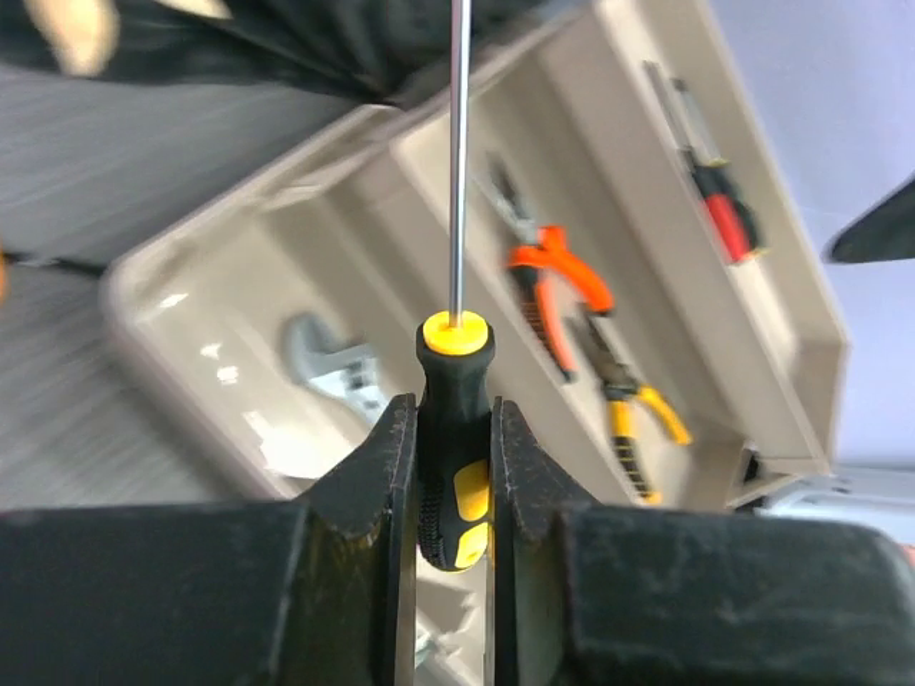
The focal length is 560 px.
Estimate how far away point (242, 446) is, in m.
0.273
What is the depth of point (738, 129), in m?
0.454
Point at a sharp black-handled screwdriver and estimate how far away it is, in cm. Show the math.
Position in the image: (719, 165)
Edges: (673, 79), (763, 250)
Size in pixels = sqrt((763 - 673)^2 + (250 - 79)^2) = 193 px
Physical size ≈ 15.8 cm
Distance = focal length * physical size / size in pixels = 560 * 15.8 / 193 = 45.8 cm
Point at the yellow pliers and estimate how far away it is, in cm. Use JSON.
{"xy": [621, 386], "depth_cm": 42.4}
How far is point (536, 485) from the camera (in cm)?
8.8
